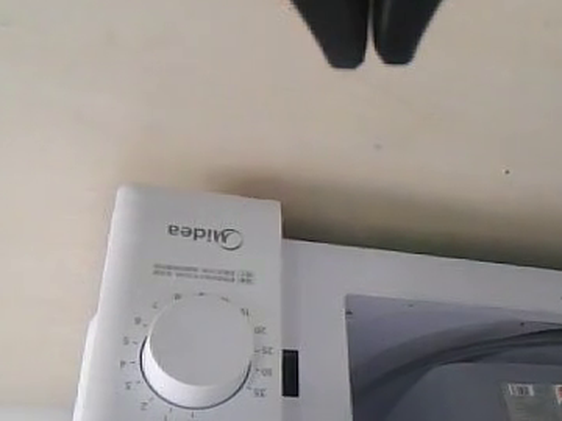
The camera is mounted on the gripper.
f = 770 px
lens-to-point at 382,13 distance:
96 millimeters
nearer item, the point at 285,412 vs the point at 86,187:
the point at 285,412
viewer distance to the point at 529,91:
359 millimeters
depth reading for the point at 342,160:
397 millimeters
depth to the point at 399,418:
461 millimeters
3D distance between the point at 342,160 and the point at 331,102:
42 millimeters
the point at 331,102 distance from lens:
364 millimeters
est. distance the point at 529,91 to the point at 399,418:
215 millimeters
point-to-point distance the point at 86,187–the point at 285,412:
158 millimeters
